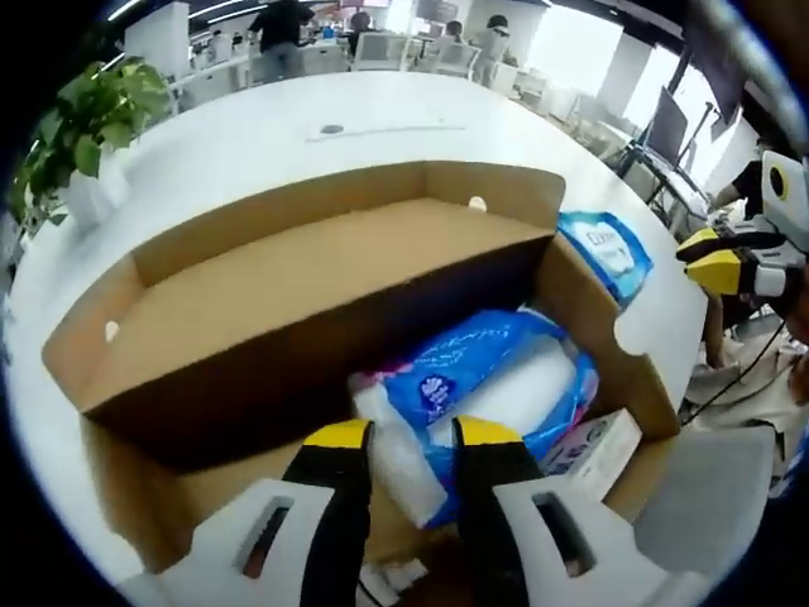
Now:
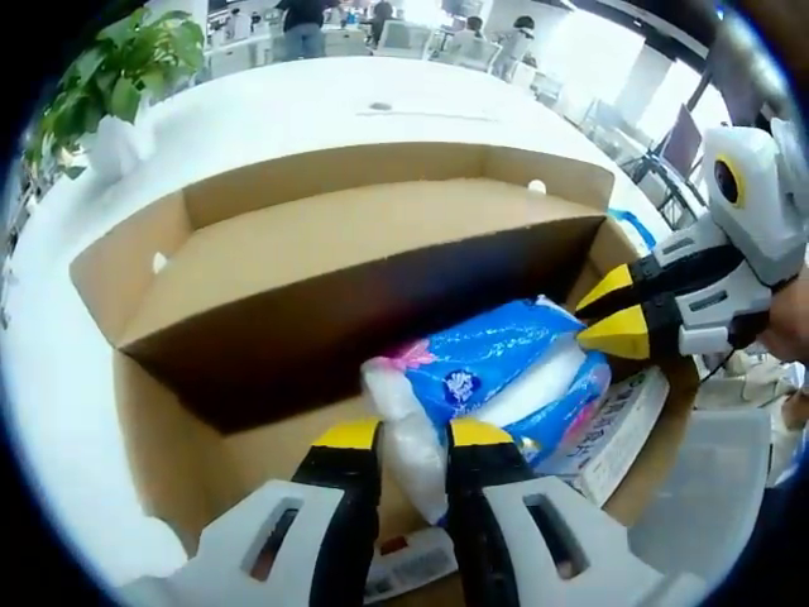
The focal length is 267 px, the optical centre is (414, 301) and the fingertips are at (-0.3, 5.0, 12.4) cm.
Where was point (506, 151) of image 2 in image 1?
[442, 165]
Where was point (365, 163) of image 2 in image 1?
[300, 201]
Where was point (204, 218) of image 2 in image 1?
[153, 276]
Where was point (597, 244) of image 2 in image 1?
[546, 263]
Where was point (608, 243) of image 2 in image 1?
[557, 262]
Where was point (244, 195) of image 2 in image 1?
[186, 250]
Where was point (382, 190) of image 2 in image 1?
[319, 227]
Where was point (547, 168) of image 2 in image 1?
[487, 182]
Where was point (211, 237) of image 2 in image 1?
[160, 297]
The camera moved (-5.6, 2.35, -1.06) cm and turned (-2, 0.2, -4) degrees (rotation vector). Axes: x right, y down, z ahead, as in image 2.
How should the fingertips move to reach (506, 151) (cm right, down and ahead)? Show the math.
Same point in image 1: (442, 165)
Lens distortion: too large to triangulate
Estimated depth: about 23.0 cm
Right of the camera: about 9.4 cm
Down from the camera: about -15.3 cm
From the fingertips = (right, down, depth) - fingertips = (9.4, -15.3, 23.0) - (-0.3, 5.0, 12.4) = (9.7, -20.3, 10.6) cm
Is that point where the fingertips would close? no
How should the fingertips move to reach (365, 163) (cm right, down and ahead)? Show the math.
Same point in image 1: (300, 201)
Lens distortion: too large to triangulate
Estimated depth: about 20.7 cm
Right of the camera: about -4.2 cm
Down from the camera: about -11.9 cm
From the fingertips = (right, down, depth) - fingertips = (-4.2, -11.9, 20.7) - (-0.3, 5.0, 12.4) = (-3.9, -16.9, 8.3) cm
Is that point where the fingertips would close? no
